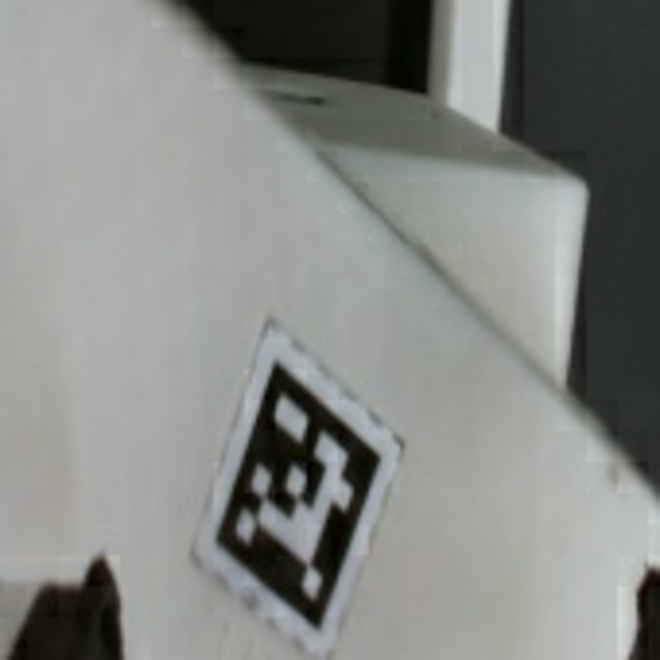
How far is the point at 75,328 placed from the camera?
90 mm

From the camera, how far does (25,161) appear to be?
0.087 metres

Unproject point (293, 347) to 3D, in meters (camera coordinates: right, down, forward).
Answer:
(-0.006, 0.001, 0.094)

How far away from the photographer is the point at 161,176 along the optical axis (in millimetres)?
88

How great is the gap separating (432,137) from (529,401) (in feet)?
0.197

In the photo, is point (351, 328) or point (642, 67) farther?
point (642, 67)

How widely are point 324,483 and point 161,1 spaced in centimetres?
4.7

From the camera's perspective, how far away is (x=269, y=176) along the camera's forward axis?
3.52 inches

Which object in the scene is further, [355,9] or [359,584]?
[355,9]

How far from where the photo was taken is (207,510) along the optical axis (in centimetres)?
9.6

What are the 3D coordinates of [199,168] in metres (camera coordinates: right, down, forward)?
(-0.019, -0.013, 0.088)

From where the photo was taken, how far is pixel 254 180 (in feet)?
0.293

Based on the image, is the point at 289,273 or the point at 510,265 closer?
the point at 289,273

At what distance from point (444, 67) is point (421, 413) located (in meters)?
0.150

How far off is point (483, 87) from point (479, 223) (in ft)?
0.371

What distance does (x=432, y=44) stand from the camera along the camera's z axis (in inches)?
9.76

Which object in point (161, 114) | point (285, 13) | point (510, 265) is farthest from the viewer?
point (285, 13)

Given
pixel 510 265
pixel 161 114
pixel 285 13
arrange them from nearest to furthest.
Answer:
pixel 161 114
pixel 510 265
pixel 285 13

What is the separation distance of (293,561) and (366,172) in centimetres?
4.6

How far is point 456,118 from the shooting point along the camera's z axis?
7.99 inches

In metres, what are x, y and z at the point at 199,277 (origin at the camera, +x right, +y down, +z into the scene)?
(-0.019, -0.004, 0.091)

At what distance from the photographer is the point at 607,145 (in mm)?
267

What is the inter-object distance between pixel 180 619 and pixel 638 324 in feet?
0.819
